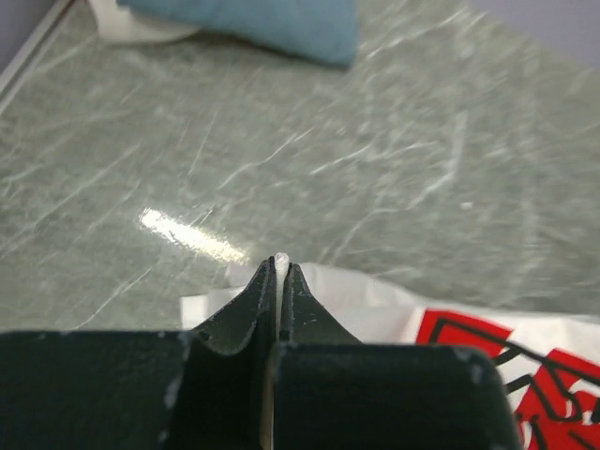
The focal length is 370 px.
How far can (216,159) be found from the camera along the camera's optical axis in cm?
39.4

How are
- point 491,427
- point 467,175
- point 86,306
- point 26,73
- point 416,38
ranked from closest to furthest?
point 491,427 → point 86,306 → point 26,73 → point 467,175 → point 416,38

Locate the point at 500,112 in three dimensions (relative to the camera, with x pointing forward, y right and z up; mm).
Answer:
(484, 268, 154)

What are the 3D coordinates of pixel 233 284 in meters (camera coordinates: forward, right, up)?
(0.371, -0.065, -0.058)

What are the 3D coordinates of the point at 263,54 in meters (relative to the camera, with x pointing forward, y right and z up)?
(0.432, -0.041, 0.204)

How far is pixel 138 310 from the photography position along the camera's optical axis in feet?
1.144

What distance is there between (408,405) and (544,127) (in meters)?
0.586

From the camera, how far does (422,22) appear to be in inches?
19.26

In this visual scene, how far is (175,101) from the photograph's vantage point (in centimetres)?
39.9

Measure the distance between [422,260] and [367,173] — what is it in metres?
0.117

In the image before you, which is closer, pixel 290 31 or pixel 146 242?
pixel 146 242

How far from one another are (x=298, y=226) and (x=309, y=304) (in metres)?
0.299

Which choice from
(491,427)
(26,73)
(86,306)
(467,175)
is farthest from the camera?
(467,175)

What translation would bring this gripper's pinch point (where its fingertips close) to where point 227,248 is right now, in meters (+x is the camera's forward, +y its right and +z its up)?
(0.228, -0.067, -0.004)

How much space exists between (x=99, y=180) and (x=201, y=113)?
0.413 feet

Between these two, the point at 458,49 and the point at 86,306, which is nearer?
the point at 86,306

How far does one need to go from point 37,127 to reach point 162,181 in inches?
5.29

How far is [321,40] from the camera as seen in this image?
410mm

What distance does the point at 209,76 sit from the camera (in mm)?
413

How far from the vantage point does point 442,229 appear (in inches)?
16.95

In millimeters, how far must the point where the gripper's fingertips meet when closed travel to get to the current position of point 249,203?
250

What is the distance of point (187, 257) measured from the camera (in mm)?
368

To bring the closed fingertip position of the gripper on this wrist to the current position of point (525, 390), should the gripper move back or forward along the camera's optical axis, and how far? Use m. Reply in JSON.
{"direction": "forward", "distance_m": 0.130}

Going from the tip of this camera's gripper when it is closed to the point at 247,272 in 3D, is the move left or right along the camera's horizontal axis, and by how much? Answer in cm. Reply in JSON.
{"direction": "left", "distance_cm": 4.6}

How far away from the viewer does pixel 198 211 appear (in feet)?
1.244

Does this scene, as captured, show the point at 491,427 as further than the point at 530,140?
No

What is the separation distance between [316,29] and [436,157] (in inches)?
8.07
